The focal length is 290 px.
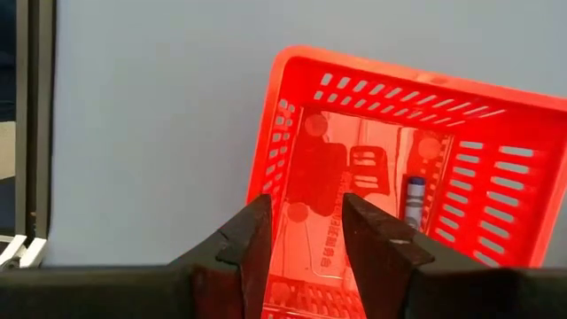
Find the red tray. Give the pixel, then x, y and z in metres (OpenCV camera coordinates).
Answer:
[417, 106], at (0.061, -0.024, 0.131)

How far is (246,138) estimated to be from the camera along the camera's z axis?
0.162 m

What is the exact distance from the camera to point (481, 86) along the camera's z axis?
104mm

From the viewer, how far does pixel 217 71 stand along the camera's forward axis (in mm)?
158

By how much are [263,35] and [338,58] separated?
6.8cm

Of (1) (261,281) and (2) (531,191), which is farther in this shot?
(2) (531,191)

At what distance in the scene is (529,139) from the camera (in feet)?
0.383

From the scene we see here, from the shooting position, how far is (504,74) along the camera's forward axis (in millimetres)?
154

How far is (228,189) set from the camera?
16.6 centimetres

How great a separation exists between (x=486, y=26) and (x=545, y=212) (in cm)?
10.1

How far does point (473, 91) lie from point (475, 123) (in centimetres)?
4.0

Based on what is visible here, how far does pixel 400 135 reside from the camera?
0.157 metres

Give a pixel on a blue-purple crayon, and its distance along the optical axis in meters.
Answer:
(415, 199), 0.157 meters

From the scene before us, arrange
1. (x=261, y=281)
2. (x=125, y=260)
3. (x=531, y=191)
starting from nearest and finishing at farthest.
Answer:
(x=261, y=281) < (x=531, y=191) < (x=125, y=260)

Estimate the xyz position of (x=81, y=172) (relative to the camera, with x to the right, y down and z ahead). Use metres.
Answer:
(-0.118, 0.007, 0.167)

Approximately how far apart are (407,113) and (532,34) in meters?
0.083

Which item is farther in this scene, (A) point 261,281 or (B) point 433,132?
(B) point 433,132

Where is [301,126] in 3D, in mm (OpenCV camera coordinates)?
(10, -19, 159)

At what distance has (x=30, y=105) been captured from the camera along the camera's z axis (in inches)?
6.41
